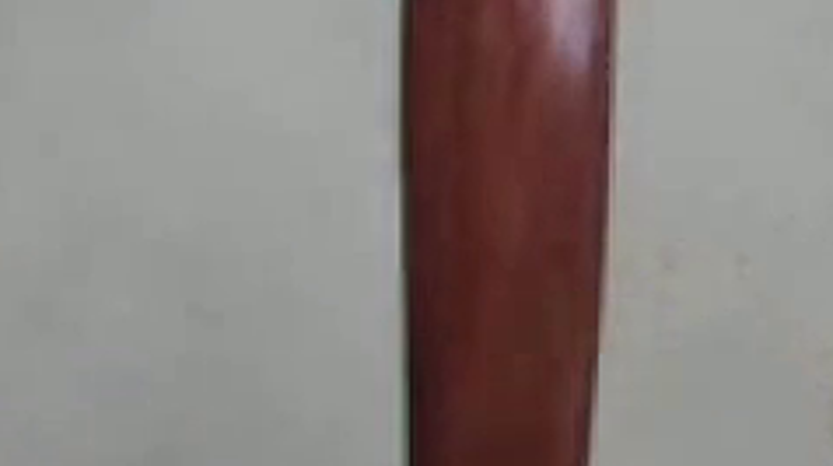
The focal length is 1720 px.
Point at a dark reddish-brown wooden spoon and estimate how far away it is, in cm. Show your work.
Pixel: (505, 5)
Endpoints: (411, 420), (589, 420)
Size in pixels = 589 - 411 = 178 px
Real size ~ 1.1 cm
Distance = focal length * real size / size in pixels = 1720 * 1.1 / 178 = 10.6 cm
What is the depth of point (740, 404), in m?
0.289
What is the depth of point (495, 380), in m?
0.103
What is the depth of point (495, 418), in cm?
10.4
